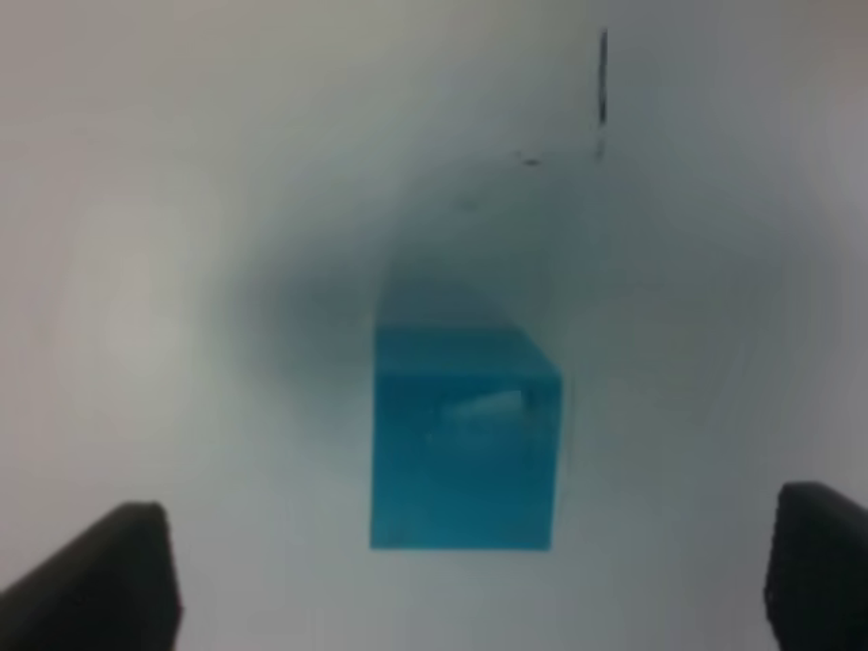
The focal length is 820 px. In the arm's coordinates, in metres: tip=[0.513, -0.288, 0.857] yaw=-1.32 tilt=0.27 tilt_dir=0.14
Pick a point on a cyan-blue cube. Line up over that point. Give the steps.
Cyan-blue cube: at (465, 396)
Going straight down, the gripper lands at: (432, 435)
Error right in the image ≈ 0.007 m
Error up in the image ≈ 0.007 m
Image right, in the arm's axes = (cos(yaw), sin(yaw)) = (cos(-1.32), sin(-1.32)) = (0.248, -0.969)
Image up, in the arm's axes = (-sin(yaw), cos(yaw)) = (0.969, 0.248)
Move = error right · image right + error up · image up = 0.007 · (0.248, -0.969) + 0.007 · (0.969, 0.248) = (0.009, -0.005) m
Target = tip + move = (0.513, -0.288) + (0.009, -0.005) = (0.522, -0.293) m
Length of the move = √(0.009² + (-0.005)²) = 0.010 m
Lined up already (within 0.02 m)? 0.010 < 0.02, so yes
